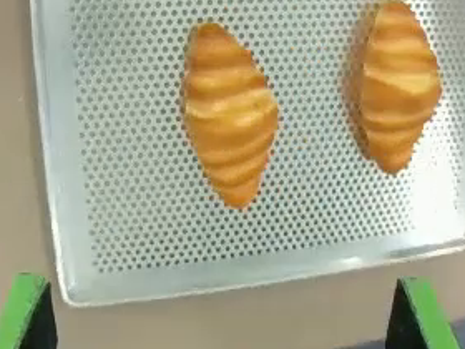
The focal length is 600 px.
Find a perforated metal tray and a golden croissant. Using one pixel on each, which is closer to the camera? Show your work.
Perforated metal tray: at (141, 226), depth ≈ 49.0 cm
Golden croissant: at (230, 103), depth ≈ 43.4 cm
Comparison: 43.4 < 49.0
Closer: golden croissant
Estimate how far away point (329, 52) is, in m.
0.49
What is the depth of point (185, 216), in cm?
49.5
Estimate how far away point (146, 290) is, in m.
0.50
